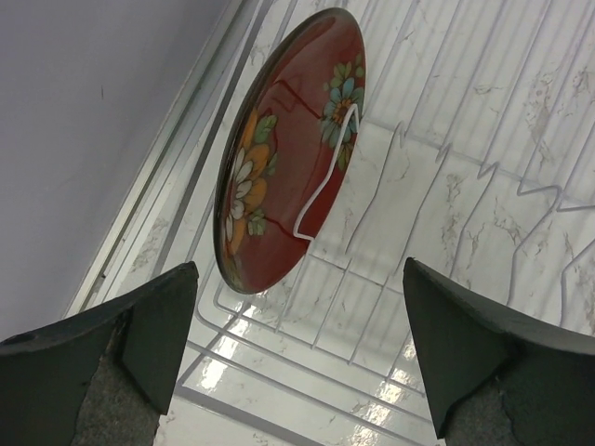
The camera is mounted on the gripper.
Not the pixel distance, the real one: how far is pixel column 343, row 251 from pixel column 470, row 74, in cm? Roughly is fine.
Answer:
Roughly 17 centimeters.
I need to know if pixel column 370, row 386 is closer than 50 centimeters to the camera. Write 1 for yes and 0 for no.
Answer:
1
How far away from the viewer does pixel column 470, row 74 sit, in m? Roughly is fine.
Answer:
Roughly 0.28 meters.
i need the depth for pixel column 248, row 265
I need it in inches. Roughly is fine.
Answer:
Roughly 8 inches.
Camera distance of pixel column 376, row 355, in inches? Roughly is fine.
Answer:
Roughly 11 inches.
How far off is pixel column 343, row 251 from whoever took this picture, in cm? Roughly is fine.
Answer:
Roughly 29 centimeters.
